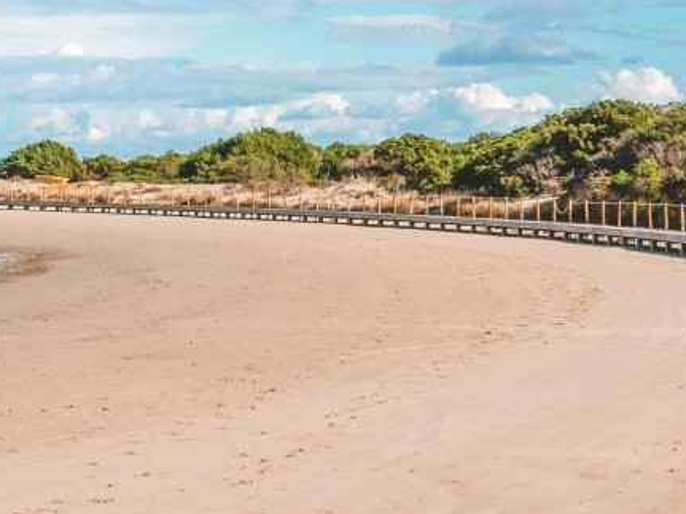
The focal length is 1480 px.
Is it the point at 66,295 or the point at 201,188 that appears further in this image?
the point at 201,188

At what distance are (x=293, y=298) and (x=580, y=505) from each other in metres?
14.7

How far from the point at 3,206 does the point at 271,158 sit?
12923mm

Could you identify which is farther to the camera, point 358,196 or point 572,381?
point 358,196

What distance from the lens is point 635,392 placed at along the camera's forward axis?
14.5 meters

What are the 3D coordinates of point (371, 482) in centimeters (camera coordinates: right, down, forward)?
(21, 161, 1056)

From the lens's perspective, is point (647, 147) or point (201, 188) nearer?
point (647, 147)

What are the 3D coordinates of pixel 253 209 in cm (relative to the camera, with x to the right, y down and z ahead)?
(-323, -174, 5393)

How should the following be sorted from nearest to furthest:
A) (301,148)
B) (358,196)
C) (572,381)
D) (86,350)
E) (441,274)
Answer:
(572,381)
(86,350)
(441,274)
(358,196)
(301,148)

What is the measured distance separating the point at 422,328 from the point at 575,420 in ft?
23.0

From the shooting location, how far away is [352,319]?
2114cm

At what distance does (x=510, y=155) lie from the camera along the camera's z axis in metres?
52.8

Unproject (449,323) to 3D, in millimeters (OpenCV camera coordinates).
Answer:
(1475, 922, 20388)

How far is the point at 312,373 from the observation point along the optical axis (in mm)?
15938

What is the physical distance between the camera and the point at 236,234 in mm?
43120

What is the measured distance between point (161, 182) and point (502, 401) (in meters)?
62.8

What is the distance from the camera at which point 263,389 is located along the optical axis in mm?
14839

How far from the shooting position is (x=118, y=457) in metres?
11.5

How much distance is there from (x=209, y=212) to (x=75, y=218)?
4813 mm

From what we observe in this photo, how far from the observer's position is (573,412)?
1334cm

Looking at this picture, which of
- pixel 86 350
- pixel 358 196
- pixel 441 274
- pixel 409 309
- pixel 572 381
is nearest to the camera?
pixel 572 381

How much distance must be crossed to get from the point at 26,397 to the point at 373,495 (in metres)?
5.40

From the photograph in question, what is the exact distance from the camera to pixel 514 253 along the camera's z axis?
33627 millimetres
